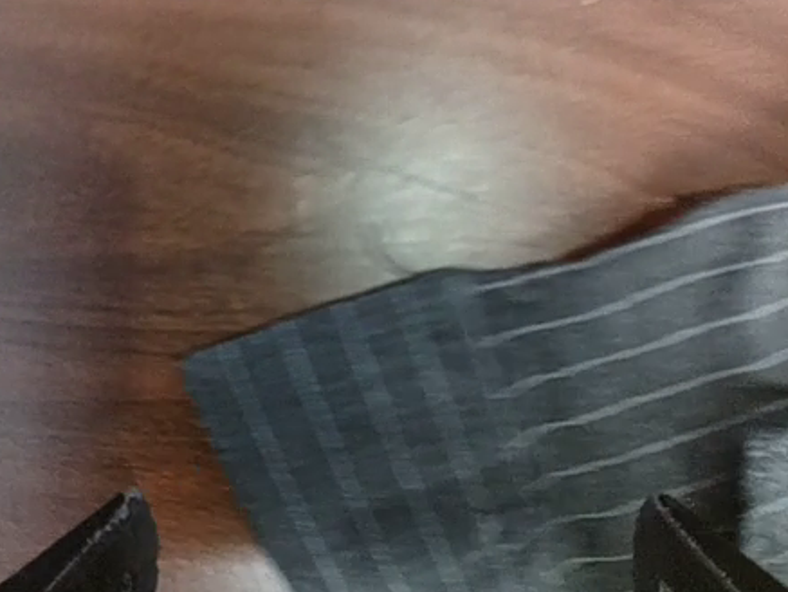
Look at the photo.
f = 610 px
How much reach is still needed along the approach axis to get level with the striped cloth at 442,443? 0.022 m.
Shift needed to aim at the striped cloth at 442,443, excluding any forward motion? 0.009 m to the right, 0.001 m up.
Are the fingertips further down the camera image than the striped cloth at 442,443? Yes.
